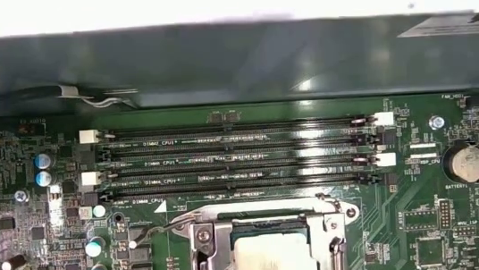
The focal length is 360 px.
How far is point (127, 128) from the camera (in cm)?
19.0
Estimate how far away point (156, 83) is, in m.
0.140
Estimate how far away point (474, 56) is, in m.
0.123
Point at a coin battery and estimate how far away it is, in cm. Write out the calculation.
Location: (464, 162)
Edges: (461, 140), (461, 182)
Span in pixels = 182 - 140 = 42 px
Physical span ≈ 2.3 cm
Depth = focal length · physical span / span in pixels = 360 · 2.3 / 42 = 19.7 cm
